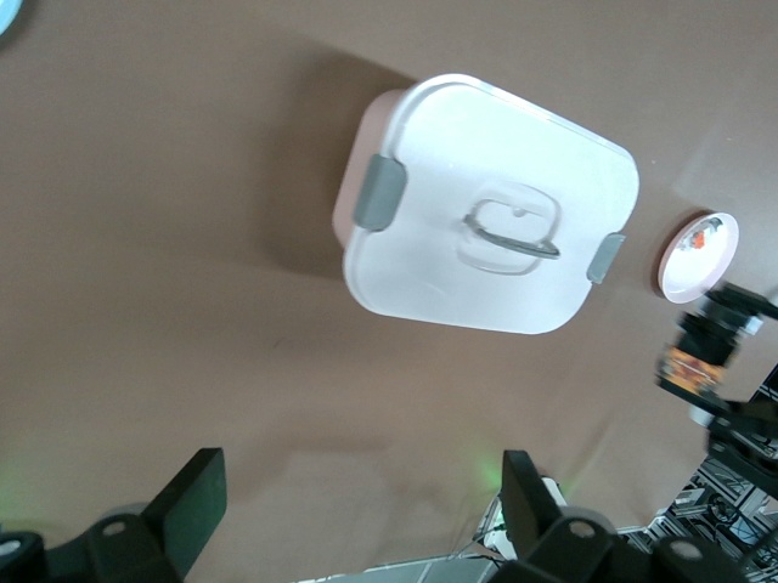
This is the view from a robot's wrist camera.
the box at (486,292) width across = 33.2 centimetres
the box at (486,292) z-depth = 52.3 centimetres
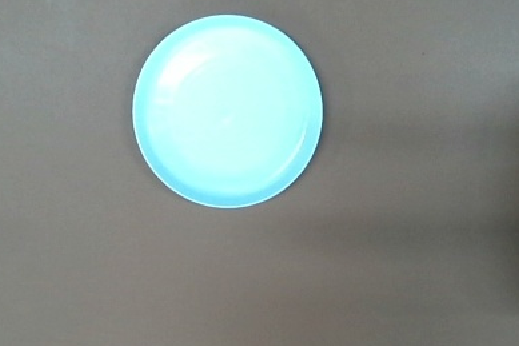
the blue plate at (228,111) width across = 18.7 centimetres
the blue plate at (228,111) z-depth = 51.6 centimetres
